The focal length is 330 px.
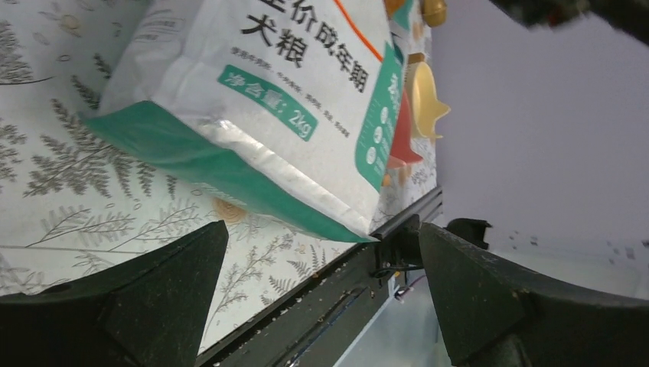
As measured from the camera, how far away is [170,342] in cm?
9.7

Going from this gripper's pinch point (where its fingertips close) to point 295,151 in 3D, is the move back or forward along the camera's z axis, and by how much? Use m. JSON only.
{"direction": "forward", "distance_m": 0.029}

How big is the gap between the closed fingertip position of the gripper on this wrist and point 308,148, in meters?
0.054

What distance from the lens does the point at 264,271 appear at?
32.3 centimetres

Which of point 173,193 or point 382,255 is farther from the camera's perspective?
point 382,255

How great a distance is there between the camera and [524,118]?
72.4 centimetres

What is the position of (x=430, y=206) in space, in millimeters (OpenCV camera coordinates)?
(246, 45, 773)

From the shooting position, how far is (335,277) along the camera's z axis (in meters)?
0.431

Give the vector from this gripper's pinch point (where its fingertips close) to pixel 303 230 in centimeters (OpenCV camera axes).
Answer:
(-1.5, 1.4, 9.6)

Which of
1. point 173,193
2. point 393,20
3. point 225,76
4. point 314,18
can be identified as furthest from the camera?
point 393,20

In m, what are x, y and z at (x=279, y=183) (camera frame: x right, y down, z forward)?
(-0.026, -0.002, 0.184)

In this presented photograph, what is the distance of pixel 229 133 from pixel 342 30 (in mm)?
99

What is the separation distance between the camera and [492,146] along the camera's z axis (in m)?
0.773

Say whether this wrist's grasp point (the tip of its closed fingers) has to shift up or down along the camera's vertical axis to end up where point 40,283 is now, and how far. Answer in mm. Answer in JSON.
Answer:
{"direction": "down", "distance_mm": 34}

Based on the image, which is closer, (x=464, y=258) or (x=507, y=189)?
(x=464, y=258)

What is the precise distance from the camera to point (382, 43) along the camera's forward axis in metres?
0.231

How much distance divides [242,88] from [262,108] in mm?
13

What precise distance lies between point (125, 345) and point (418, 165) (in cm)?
67.3

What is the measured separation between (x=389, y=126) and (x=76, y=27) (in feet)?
0.684

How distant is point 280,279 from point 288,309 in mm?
39

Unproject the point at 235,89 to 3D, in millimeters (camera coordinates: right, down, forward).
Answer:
(-42, -45, 151)

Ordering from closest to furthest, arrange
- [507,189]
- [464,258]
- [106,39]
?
[464,258] < [106,39] < [507,189]

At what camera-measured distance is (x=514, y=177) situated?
30.04 inches

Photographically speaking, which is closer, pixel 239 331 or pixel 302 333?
pixel 239 331

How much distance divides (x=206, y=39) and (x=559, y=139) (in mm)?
782

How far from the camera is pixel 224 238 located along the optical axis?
14.6cm

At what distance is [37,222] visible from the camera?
6.93 inches
